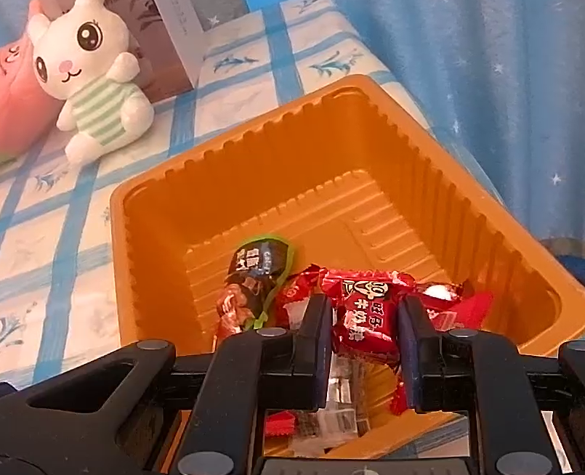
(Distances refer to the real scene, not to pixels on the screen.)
Give me the direct distance from the spot at pixel (399, 205) to the spot at pixel (307, 133).
~9.1 cm
Give me the direct distance from the spot at pixel (471, 251) to the spot at pixel (116, 88).
~40.4 cm
Give me the direct distance from the spot at pixel (292, 445) to the spot at pixel (34, 287).
~30.4 cm
From this vantage point, how far off is the spot at pixel (292, 445)?
~27.4 cm
Determine whether the spot at pixel (399, 205) or the spot at pixel (34, 287) is closer to the camera.
the spot at pixel (399, 205)
Which is nearest the camera out of the spot at pixel (471, 251) and the spot at pixel (116, 88)?
the spot at pixel (471, 251)
